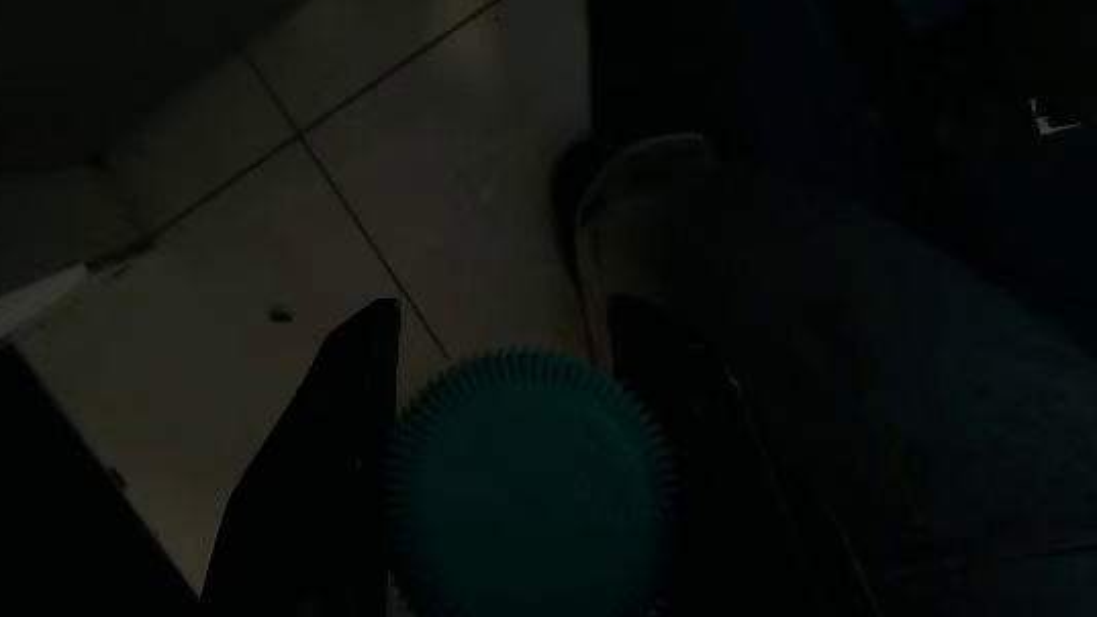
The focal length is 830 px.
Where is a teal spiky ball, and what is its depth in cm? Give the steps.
Pixel: (532, 483)
Endpoints: (389, 497), (667, 530)
Span in pixels = √((667 - 389)² + (530 - 497)²) = 280 px
Actual span ≈ 2.4 cm
Distance = focal length × actual span / span in pixels = 830 × 2.4 / 280 = 7.1 cm
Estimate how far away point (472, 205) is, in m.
0.64
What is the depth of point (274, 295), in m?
0.66
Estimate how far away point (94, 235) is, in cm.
59.9
